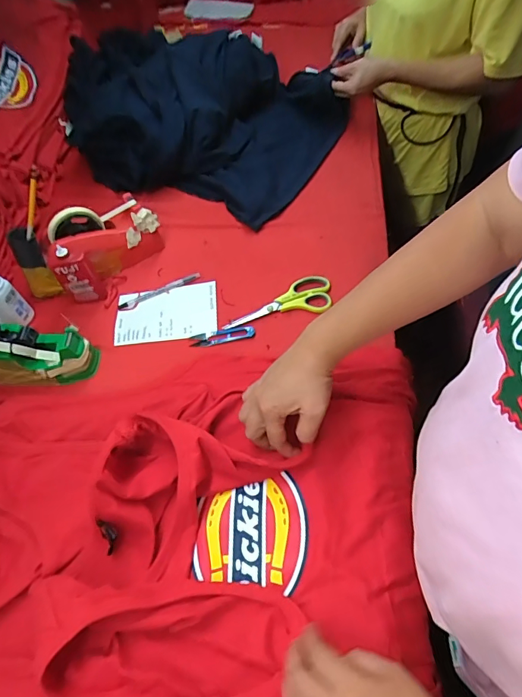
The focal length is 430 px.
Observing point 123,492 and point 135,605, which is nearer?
point 135,605

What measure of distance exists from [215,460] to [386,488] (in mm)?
211

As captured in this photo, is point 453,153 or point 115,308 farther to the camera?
point 453,153

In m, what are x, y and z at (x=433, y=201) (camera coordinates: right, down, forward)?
(0.458, -0.389, 1.139)

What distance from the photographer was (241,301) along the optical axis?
72.8 centimetres

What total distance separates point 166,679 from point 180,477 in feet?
0.638

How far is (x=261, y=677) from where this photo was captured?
16.61 inches

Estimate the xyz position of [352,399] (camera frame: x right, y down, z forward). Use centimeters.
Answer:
(12.2, 6.8, 57.6)

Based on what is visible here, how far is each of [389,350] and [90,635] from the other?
515 millimetres

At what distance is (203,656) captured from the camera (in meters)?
0.442

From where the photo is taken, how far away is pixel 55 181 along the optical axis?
923 mm

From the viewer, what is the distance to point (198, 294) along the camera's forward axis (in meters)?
0.740

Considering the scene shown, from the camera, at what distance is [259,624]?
0.456 meters

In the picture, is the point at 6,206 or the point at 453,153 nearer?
the point at 6,206

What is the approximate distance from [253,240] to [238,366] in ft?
0.900

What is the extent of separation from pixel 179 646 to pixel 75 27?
121.9cm

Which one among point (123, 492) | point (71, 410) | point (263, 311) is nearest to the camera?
point (123, 492)

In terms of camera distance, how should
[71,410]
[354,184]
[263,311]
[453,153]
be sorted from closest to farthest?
[71,410] → [263,311] → [354,184] → [453,153]

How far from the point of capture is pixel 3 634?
1.525ft

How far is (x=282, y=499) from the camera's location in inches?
20.83

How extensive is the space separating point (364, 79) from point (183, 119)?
38.0 centimetres

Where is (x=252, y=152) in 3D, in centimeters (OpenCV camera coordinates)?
(-1.8, -41.1, 91.4)

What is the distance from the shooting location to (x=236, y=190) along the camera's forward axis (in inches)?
33.91
